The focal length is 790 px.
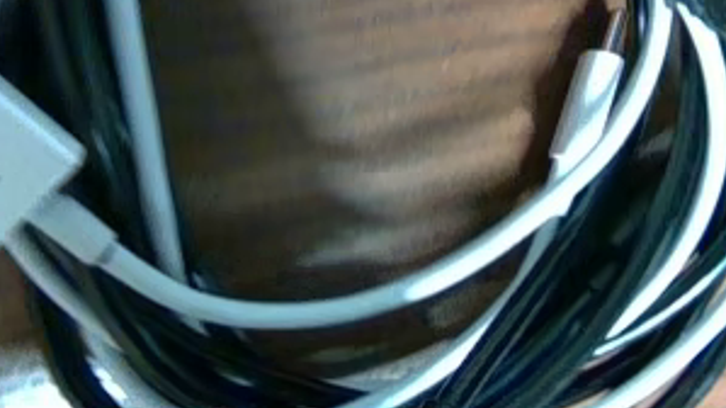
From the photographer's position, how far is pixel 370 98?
0.111 m

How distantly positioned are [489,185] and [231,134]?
0.042 m

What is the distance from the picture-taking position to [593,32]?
12.3 centimetres

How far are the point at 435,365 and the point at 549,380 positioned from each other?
1.8 centimetres

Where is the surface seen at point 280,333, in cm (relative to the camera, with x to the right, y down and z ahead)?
(-1.2, 1.9, 11.6)

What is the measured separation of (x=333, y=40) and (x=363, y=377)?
5.2 cm

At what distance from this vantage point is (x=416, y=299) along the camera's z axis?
11.7 cm

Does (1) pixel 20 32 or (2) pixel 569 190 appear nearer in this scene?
(1) pixel 20 32

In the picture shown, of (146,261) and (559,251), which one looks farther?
(559,251)

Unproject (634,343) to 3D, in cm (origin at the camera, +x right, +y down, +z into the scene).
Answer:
(4.5, 2.3, 12.9)

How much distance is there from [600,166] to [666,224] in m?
0.015

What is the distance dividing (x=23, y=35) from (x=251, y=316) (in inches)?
1.65

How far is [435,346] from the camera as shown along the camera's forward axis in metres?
0.129

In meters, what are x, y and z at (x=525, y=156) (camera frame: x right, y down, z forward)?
(0.026, -0.007, 0.125)

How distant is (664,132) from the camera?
12.8 cm

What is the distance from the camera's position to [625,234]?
0.127 meters

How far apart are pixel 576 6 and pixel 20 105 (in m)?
0.083

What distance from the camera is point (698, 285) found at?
0.419 feet

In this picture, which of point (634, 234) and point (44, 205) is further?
point (634, 234)

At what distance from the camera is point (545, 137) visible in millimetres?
126

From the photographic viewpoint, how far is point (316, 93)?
0.108 meters
